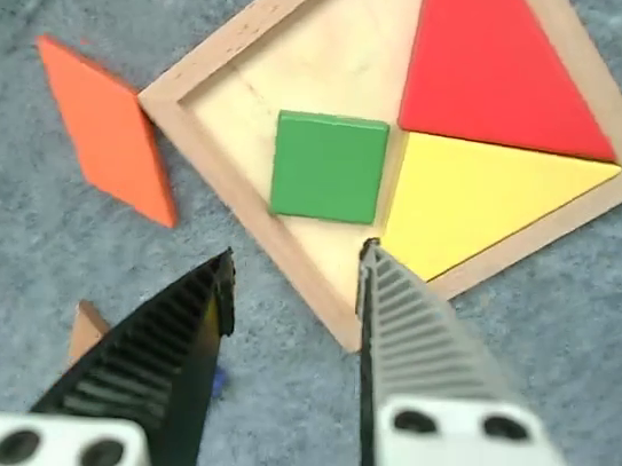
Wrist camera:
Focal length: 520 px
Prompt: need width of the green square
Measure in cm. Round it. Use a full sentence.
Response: The real width of the green square is roughly 3 cm.

